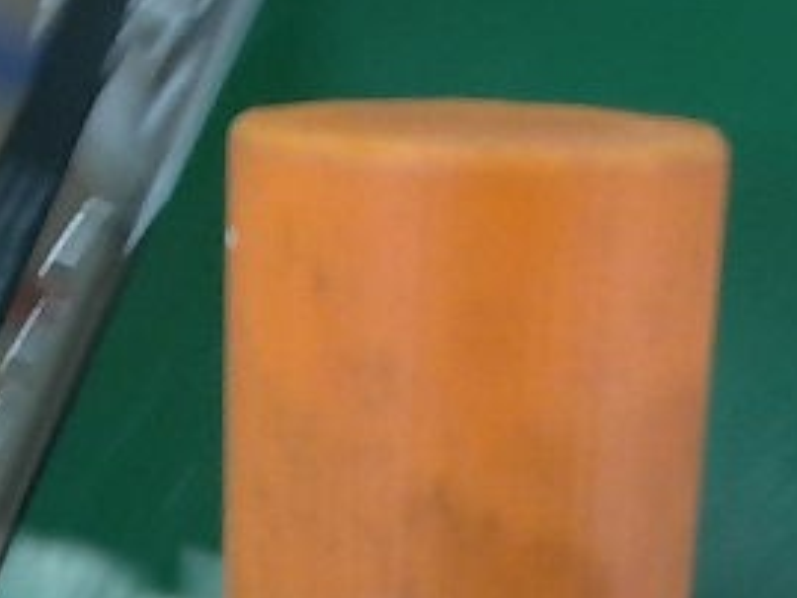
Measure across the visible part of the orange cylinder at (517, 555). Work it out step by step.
True size: about 4.5 cm
Edge pixels: (222, 548), (693, 560)
Size in the image = sqrt((693 - 222)^2 + (560 - 548)^2) = 471 px
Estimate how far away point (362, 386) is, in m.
0.117
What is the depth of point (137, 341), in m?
0.207
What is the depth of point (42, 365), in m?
0.223
